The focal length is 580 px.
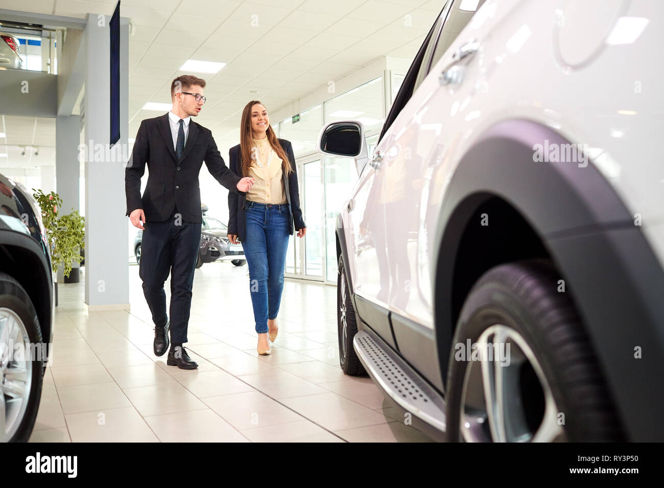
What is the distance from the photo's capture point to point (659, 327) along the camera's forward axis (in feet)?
2.15

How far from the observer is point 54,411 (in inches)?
101

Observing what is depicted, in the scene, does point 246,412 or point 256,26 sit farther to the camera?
point 256,26

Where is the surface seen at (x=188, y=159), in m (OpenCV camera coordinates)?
(-0.87, -0.52, 3.50)

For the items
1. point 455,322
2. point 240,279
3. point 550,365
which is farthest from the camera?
point 240,279

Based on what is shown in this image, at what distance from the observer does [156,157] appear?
11.3ft

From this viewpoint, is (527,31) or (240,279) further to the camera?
(240,279)

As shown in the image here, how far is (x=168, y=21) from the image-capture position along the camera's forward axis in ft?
24.0

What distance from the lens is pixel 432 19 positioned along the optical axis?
7.52 metres

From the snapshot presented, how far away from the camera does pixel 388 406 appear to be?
252cm

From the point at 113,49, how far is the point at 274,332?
4.10 m

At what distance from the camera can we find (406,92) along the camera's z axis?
85.6 inches

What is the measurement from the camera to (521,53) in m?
0.93

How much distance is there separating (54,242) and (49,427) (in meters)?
5.43

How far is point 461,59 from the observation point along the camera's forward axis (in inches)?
47.3

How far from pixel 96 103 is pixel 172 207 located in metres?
4.32

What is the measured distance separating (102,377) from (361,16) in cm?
570

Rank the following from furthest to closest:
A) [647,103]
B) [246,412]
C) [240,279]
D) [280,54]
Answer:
[240,279], [280,54], [246,412], [647,103]

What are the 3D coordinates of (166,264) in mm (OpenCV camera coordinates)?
(-1003, 122, 3484)

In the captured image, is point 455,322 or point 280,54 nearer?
point 455,322

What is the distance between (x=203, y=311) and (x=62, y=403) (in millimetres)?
3695

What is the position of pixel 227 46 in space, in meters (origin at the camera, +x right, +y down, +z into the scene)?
(-1.51, -2.86, 8.35)

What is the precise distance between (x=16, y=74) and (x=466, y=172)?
11866 mm
